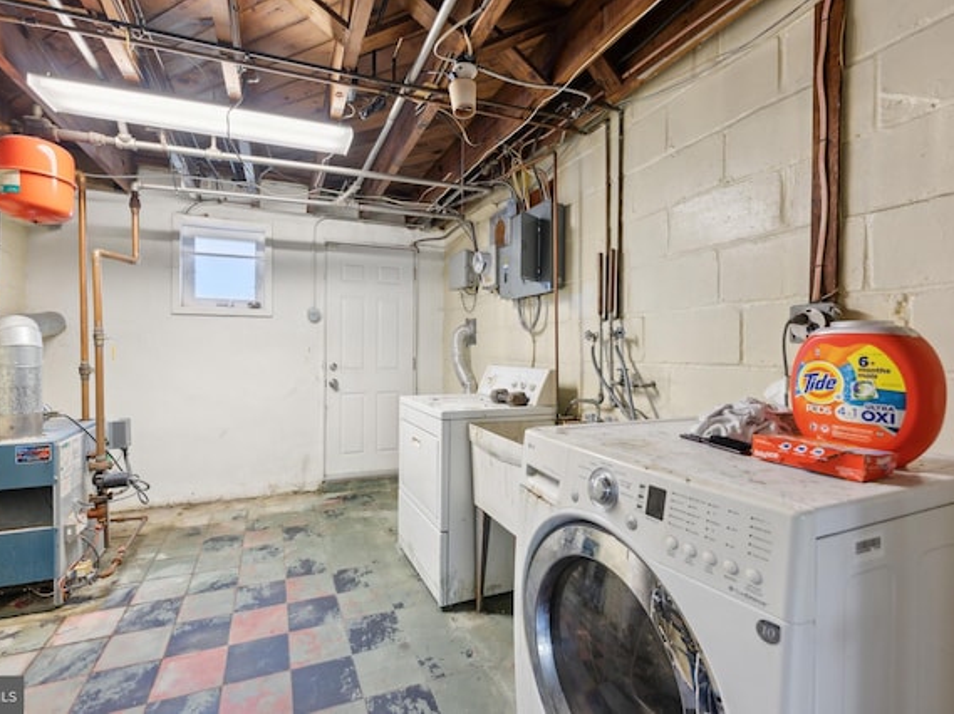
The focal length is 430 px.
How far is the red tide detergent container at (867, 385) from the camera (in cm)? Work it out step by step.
Edge pixels: (788, 394), (948, 394)
Actual span ≈ 26.7 cm
Apparent span = 948 − 788 = 160 px
Depth = focal length × actual span ÷ apparent span = 430 × 26.7 ÷ 160 = 71.8 cm
